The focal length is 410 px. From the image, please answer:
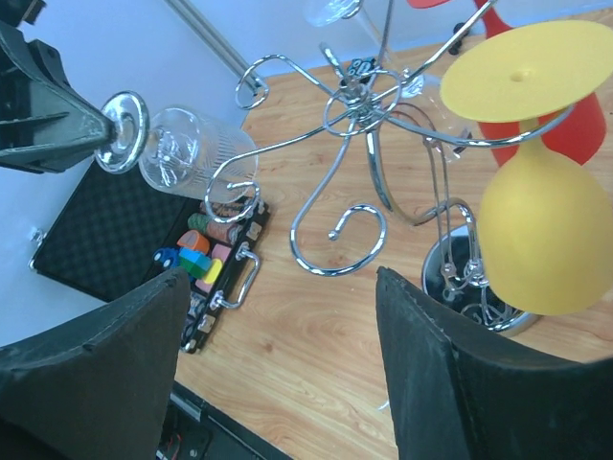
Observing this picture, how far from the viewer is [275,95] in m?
0.96

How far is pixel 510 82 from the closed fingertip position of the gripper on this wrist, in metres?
0.14

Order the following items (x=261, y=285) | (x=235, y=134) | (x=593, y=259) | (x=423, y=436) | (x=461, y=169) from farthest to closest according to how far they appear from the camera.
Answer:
(x=261, y=285)
(x=461, y=169)
(x=235, y=134)
(x=593, y=259)
(x=423, y=436)

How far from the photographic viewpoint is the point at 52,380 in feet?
0.22

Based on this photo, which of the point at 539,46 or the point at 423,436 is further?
the point at 539,46

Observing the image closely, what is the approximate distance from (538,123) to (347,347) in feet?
1.39

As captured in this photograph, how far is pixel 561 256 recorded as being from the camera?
243 millimetres

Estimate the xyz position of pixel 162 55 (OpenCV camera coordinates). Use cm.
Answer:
(-31.9, -38.6, 89.2)

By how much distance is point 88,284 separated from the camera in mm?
790

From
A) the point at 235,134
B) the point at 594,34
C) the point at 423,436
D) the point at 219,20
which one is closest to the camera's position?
the point at 423,436

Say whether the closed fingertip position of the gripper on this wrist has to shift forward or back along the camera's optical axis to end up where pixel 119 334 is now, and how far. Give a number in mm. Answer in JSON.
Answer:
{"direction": "back", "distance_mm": 59}

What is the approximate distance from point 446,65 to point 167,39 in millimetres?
600

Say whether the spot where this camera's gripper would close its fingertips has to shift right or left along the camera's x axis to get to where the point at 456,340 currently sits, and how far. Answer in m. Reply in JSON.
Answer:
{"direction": "right", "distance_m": 0.040}

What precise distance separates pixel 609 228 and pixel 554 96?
102 mm

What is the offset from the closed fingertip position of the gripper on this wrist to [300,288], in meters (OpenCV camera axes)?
(0.000, 0.076, 0.503)

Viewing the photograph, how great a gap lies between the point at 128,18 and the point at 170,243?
0.47 metres

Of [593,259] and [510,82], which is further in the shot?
[593,259]

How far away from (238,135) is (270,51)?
2.332ft

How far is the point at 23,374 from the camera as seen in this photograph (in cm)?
5.9

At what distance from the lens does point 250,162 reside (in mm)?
337

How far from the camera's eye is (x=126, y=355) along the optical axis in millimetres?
94

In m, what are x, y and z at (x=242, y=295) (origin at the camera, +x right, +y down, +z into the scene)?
(-0.111, 0.114, 0.710)

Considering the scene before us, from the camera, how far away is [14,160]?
0.928ft

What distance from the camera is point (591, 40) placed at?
0.18 meters

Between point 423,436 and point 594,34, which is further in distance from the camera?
point 594,34

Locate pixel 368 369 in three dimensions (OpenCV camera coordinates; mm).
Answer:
(79, 178, 529)

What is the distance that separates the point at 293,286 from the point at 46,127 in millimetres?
447
